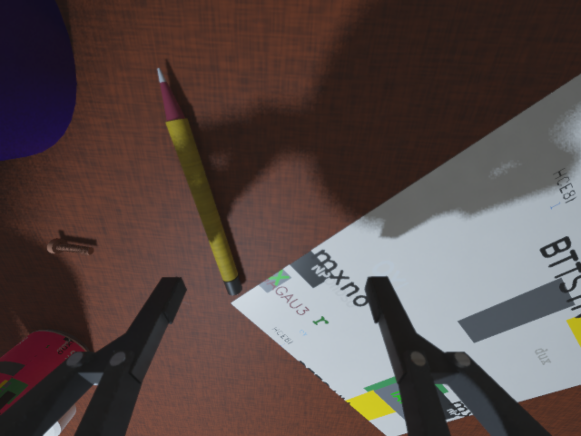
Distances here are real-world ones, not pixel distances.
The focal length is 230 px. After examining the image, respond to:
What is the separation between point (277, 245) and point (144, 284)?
3.98 inches

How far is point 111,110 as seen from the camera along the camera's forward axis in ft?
0.377

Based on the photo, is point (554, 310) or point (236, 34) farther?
point (554, 310)

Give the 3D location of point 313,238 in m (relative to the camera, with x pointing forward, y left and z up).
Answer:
(0.136, -0.014, -0.012)

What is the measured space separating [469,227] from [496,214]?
1.3cm

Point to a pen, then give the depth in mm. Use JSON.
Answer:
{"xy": [199, 187], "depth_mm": 118}

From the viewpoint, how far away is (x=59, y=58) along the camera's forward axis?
100mm

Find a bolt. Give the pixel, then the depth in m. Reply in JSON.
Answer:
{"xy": [64, 245], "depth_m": 0.146}

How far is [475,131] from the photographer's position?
10.6cm

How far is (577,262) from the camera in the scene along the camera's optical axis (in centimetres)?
12.9

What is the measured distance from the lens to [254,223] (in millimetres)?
135

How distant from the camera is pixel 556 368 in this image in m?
0.165

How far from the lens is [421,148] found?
0.111 metres

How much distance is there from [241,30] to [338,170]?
0.240 feet

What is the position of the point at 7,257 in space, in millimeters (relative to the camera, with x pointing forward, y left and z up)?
(162, 197, -27)

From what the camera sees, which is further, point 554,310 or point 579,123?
point 554,310

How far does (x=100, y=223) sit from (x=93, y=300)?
71mm

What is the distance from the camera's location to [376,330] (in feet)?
0.535
